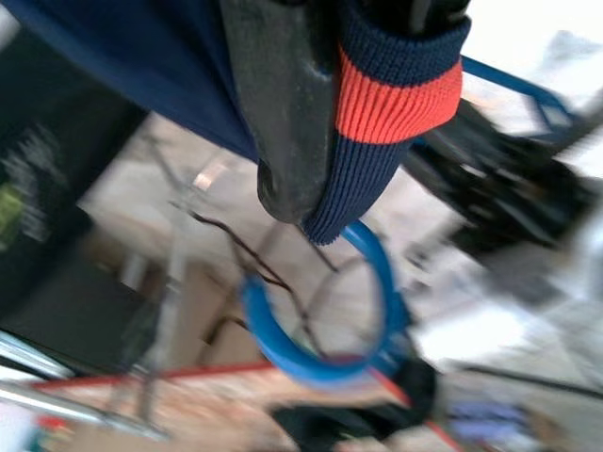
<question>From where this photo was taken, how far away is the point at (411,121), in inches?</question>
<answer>2.7 inches</answer>
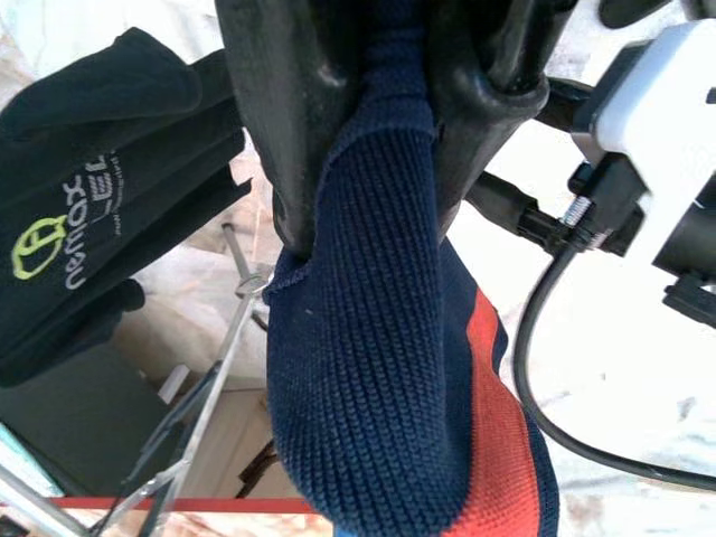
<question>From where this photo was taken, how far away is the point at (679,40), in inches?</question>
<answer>5.1 inches</answer>
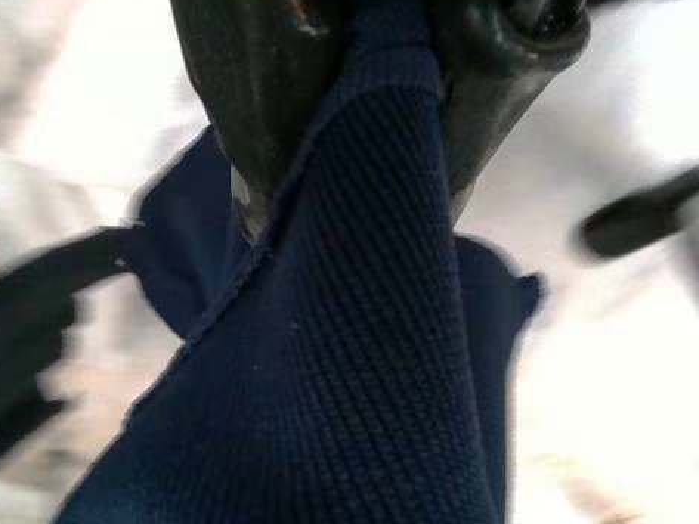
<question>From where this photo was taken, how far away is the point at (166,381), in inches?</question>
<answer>2.8 inches</answer>
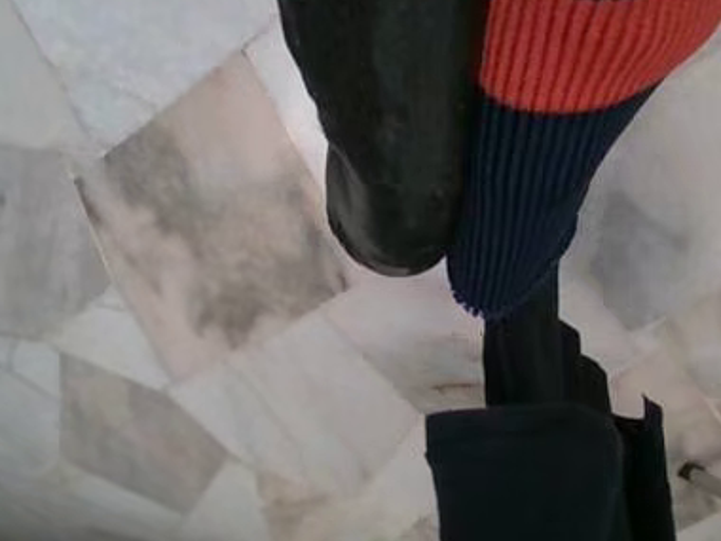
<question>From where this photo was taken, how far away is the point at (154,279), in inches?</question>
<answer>40.4 inches</answer>
